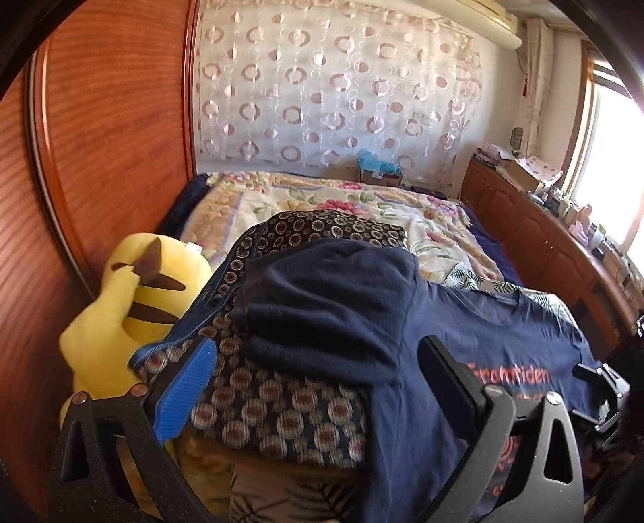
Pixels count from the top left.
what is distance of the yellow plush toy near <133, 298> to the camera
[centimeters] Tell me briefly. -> It's roughly 28 cm from the lens.
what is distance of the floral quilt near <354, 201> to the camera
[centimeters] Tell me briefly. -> It's roughly 109 cm from the lens.
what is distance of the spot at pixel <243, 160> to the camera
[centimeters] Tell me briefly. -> It's roughly 175 cm from the lens.
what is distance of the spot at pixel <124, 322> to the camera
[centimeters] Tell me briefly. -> It's roughly 27 cm from the lens.
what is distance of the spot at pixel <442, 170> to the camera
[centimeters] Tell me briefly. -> It's roughly 176 cm from the lens.
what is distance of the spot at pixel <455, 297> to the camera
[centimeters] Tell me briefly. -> It's roughly 33 cm from the lens.
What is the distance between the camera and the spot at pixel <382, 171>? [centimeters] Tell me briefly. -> About 168 cm.
